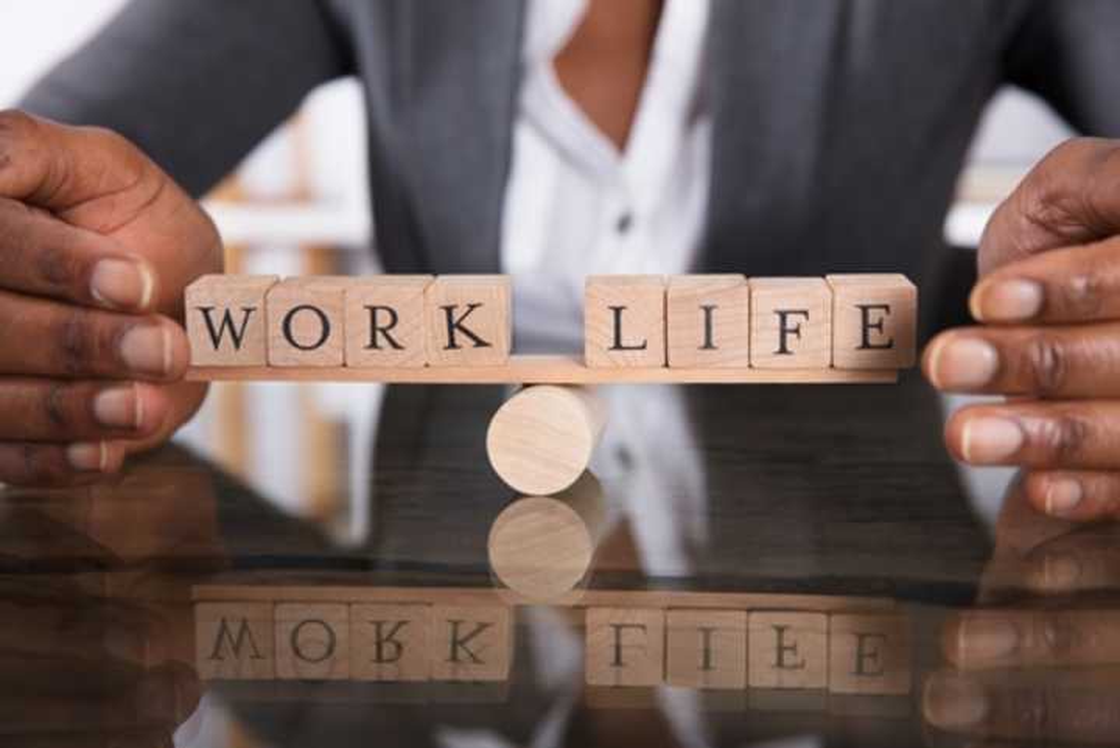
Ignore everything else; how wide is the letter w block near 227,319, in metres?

0.020m

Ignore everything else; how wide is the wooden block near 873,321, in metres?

0.021m

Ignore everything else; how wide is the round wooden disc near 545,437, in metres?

0.025m

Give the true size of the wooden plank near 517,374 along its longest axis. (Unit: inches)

6.9in

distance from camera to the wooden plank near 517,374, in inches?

20.8in

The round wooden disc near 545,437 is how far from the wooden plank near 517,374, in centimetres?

1.8cm

